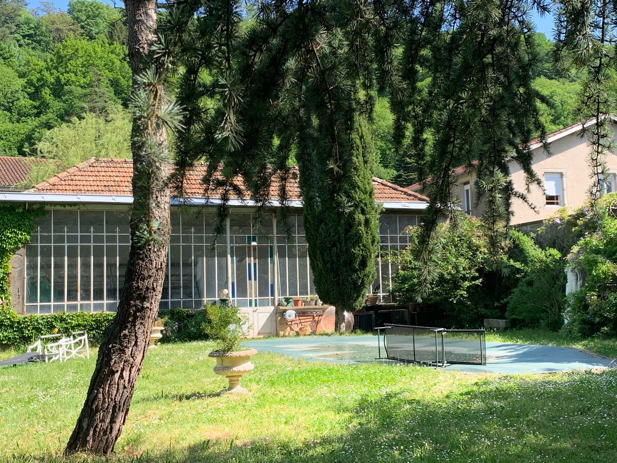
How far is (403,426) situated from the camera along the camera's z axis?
20.7ft

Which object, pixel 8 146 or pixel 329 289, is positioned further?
pixel 8 146

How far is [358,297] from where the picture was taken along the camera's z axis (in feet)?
58.7

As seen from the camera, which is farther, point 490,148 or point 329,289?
point 329,289

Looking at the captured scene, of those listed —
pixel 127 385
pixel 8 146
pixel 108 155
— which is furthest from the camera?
pixel 8 146

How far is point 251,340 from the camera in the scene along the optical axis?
17.5m

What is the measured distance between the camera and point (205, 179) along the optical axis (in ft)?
13.0

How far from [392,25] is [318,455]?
3744mm

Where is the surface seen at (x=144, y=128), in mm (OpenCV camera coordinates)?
(-637, -399, 2307)

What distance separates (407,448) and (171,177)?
3.54 m

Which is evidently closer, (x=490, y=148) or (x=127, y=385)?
(x=490, y=148)

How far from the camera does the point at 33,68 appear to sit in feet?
136

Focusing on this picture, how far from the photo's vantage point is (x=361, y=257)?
17.6 m

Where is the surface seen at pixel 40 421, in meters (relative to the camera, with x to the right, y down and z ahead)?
(-3.30, 2.33, 7.30)

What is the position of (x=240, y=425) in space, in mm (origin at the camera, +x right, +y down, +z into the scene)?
(-778, 2216, 6770)

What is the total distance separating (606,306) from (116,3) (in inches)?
477

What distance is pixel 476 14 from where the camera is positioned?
12.0ft

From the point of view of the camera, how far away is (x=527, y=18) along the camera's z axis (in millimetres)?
4277

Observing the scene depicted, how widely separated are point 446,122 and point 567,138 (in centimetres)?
2054

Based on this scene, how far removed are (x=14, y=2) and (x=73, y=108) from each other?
89.9 ft

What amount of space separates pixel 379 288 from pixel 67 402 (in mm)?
13367

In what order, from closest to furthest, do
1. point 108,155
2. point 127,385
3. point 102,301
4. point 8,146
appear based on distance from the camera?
point 127,385 < point 102,301 < point 108,155 < point 8,146

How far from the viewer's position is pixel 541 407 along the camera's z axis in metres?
6.82
